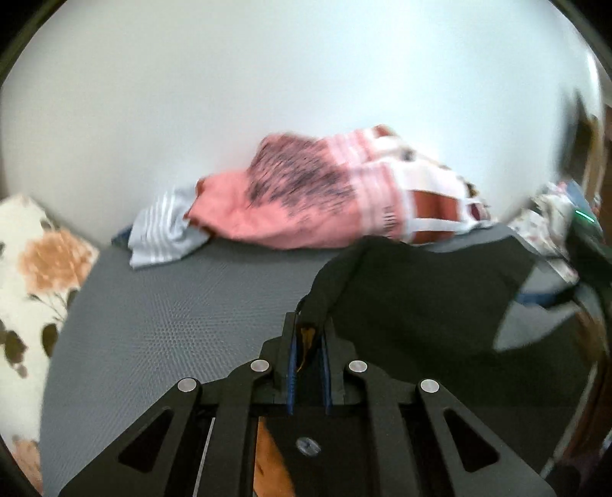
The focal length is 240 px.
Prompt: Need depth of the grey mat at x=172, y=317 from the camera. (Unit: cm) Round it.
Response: 26 cm

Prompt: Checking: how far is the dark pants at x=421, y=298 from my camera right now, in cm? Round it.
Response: 21 cm

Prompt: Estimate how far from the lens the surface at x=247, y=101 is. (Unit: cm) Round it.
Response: 37 cm

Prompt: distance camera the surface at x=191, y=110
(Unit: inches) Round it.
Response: 13 in

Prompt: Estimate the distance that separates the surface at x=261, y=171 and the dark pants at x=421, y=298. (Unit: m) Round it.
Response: 0.30 m

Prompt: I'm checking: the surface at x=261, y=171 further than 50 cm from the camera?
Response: no

